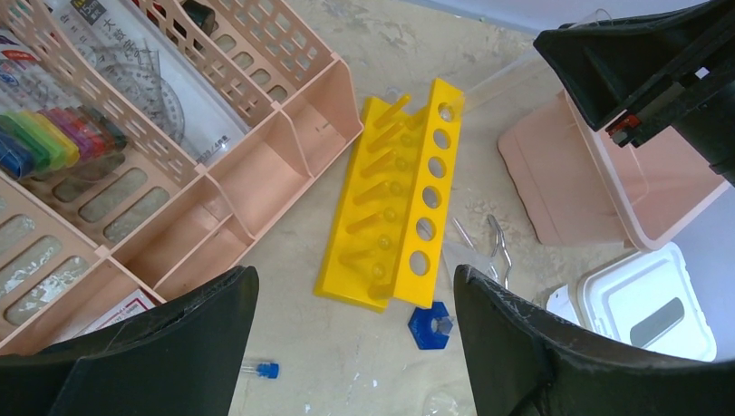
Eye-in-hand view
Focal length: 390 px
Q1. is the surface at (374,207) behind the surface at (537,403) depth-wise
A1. yes

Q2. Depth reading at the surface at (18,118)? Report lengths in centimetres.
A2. about 24.4 cm

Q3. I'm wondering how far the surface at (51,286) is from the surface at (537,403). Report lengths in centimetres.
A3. about 34.6 cm

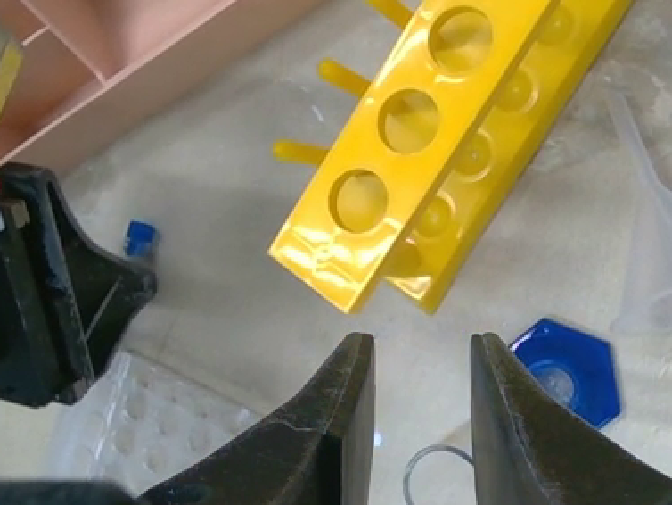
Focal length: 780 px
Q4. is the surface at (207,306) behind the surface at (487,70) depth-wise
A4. yes

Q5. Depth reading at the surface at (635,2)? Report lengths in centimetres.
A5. about 31.4 cm

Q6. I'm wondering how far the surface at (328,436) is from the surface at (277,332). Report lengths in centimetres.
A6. about 29.1 cm

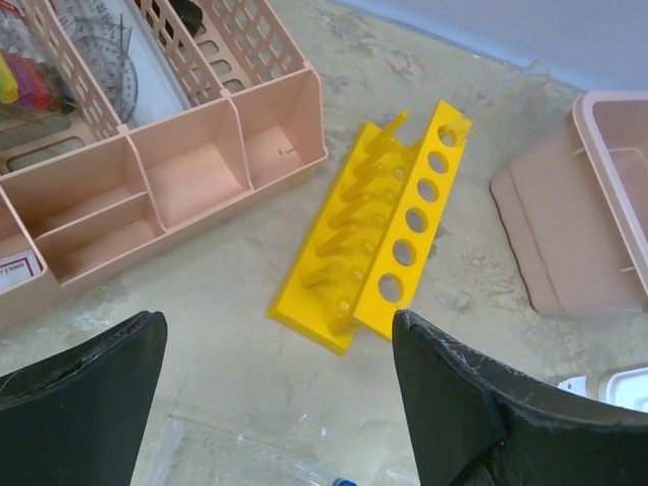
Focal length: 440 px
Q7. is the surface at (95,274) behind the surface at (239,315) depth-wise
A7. no

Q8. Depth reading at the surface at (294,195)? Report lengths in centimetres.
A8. about 41.7 cm

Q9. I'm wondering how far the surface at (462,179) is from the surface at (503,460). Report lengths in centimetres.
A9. about 47.6 cm

